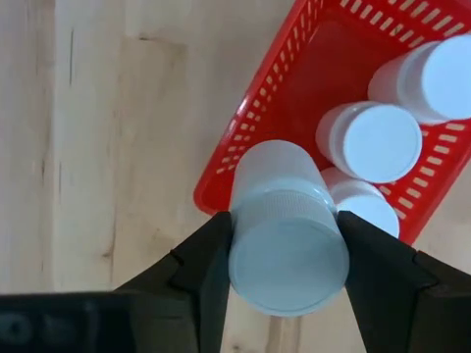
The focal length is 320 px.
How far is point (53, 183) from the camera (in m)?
0.23
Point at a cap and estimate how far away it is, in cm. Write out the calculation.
Location: (287, 265)
Edges: (288, 192), (288, 316)
Size in the image = 316 - 192 = 124 px
Actual size ≈ 3.7 cm
Distance = focal length × actual size / size in the image = 320 × 3.7 / 124 = 9.5 cm
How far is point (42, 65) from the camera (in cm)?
21.3
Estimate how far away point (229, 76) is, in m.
0.21
